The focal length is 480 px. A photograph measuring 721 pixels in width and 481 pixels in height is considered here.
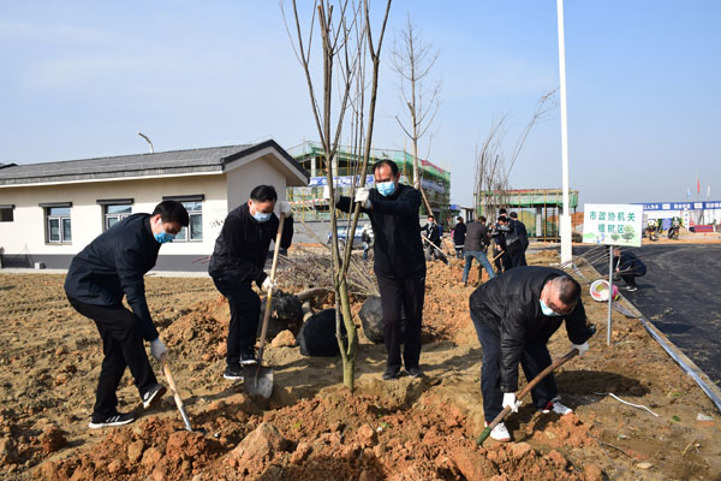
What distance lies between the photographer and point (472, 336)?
5465mm

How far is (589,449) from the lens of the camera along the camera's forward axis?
300cm

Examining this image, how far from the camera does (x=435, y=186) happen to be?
35.1m

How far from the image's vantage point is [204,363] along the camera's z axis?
15.8ft

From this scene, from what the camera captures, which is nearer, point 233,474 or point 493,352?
point 233,474

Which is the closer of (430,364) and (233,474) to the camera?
(233,474)

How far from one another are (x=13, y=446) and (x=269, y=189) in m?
2.41

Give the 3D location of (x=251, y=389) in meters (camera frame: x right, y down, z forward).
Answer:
(-0.87, 1.18, 3.84)

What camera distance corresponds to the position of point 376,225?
3.79 metres

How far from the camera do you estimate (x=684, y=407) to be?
3.59 metres

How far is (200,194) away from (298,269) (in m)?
6.83

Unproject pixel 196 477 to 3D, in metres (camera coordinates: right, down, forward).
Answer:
(-0.85, 1.22, 2.49)

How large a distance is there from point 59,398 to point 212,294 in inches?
215

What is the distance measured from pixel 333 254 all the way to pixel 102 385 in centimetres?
184

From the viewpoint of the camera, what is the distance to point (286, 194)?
54.0 feet

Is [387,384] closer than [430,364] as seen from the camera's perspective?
Yes

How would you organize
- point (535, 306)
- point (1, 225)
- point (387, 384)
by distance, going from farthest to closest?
point (1, 225), point (387, 384), point (535, 306)

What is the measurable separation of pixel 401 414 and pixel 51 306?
23.9 feet

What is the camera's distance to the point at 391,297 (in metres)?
3.84

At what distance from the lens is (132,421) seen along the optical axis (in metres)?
3.41

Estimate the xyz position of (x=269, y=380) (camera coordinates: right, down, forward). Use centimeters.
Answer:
(-72, 111, 383)

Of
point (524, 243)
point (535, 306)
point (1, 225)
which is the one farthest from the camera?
point (1, 225)

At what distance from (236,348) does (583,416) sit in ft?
9.10
